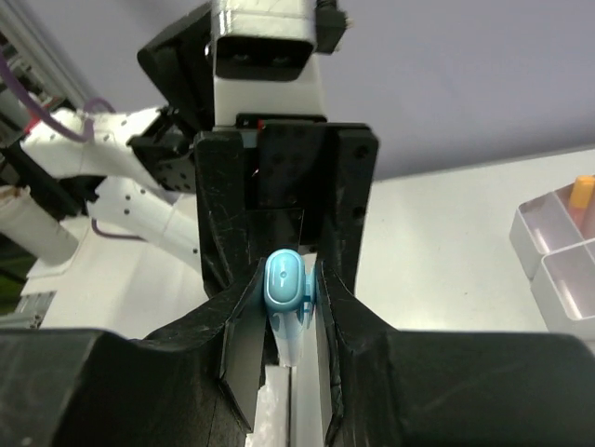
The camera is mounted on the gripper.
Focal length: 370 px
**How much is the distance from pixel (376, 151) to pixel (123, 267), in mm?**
It comes to 718 mm.

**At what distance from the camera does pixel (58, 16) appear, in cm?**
Estimated at 54.7 cm.

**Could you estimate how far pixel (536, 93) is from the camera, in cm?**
It's roughly 64.5 cm from the lens.

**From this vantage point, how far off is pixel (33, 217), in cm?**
73.2 cm, roughly.

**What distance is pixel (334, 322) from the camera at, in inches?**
It's 3.2 in away.

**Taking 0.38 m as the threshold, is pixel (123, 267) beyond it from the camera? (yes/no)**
yes

